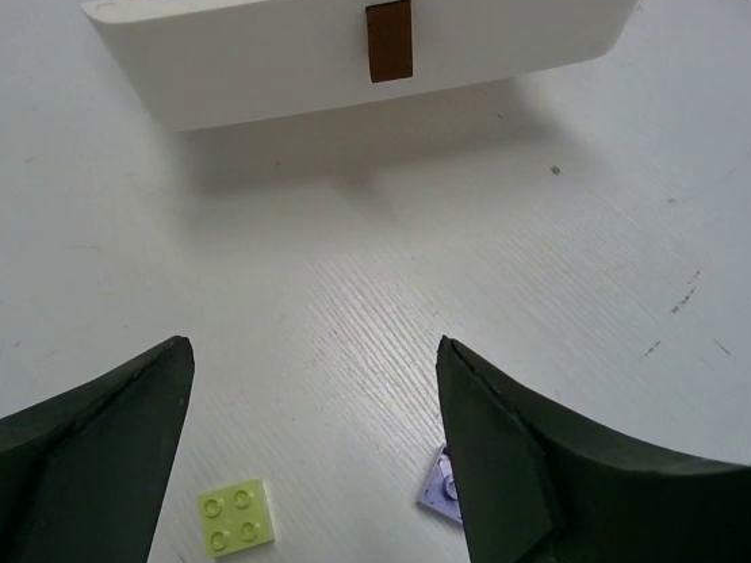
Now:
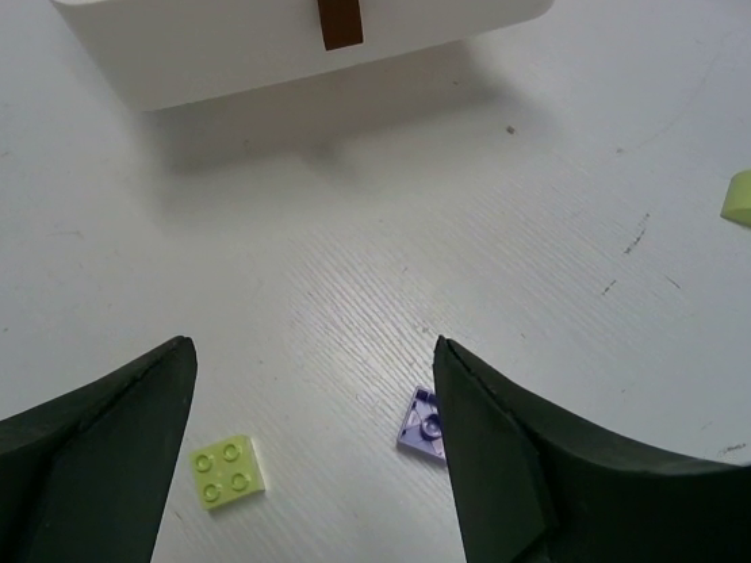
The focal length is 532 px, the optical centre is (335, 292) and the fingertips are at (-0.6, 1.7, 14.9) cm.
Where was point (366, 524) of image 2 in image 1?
out of view
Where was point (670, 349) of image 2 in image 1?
[717, 422]
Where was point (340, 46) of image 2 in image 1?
[387, 79]
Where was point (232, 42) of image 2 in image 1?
[272, 69]
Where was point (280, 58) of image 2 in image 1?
[322, 87]
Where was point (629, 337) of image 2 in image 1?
[673, 405]
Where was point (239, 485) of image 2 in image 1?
[248, 535]
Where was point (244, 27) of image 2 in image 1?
[287, 54]
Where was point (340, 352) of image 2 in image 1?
[362, 396]
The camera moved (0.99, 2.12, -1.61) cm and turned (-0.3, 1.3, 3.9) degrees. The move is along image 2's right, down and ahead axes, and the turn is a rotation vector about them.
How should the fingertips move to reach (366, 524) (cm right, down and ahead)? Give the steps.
In image 1: out of view, so can't triangulate
Depth by eye ≈ 28.7 cm
Right of the camera = (x - centre x) × depth / focal length = (366 - 335) × 28.7 / 532 = 1.7 cm
Down from the camera = (y - centre y) × depth / focal length = (524 - 292) × 28.7 / 532 = 12.5 cm
Offset = (right, down, depth) - fingertips = (1.7, 12.5, 28.7) - (-0.6, 1.7, 14.9) = (2.3, 10.8, 13.8) cm
Would closing now pinch that exact spot? no
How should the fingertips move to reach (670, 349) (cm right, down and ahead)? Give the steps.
In image 1: (717, 422)
Lens distortion: small
Corrected for the turn = (717, 422) rotated by (0.3, -1.3, -3.9) degrees = (706, 392)
Disparity in y = 392 - 349 = 43 px
Pixels from centre = 392 - 292 = 100 px
Depth = (focal length × move down - pixels from centre × move ahead) / disparity = (532 × 2.12 - 100 × (-1.61)) / 43 = (1127.84 - (-161)) / 43 = 1288.84 / 43 = 30.0 cm
Right of the camera ≈ 19.1 cm
Down from the camera ≈ 3.3 cm
Offset = (right, down, depth) - fingertips = (19.1, 3.3, 30.0) - (-0.6, 1.7, 14.9) = (19.7, 1.6, 15.1) cm
Would closing now pinch that exact spot? no
